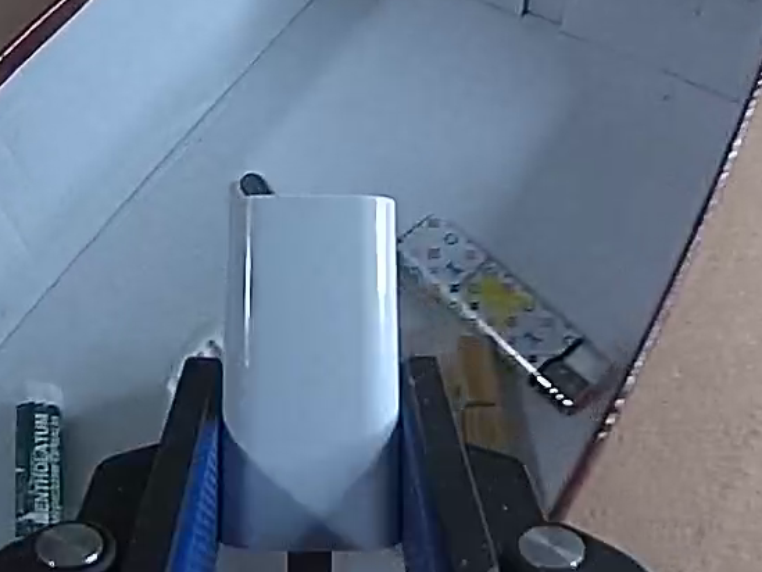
Is the width of the white charger block at <312, 353> under 0.04 metres? (yes/no)
Yes.
Would a person carrying the dark green tube at <42, 457> over to the patterned tube at <500, 304> have to move it toward the right or the left side of the photo?
Right.
Would carrying the patterned tube at <500, 304> to the white charger block at <312, 353> move it farther from the camera or closer to the camera?
Closer.
If the white charger block at <312, 353> marks the destination, how far should the dark green tube at <42, 457> travel left/right, up/down and forward/back as the camera sees it? (in metres) A rough figure will do.
Right 0.08 metres, up 0.07 metres and back 0.14 metres.
with the dark green tube at <42, 457> as reference, is the patterned tube at <500, 304> up or down in the image
Up.
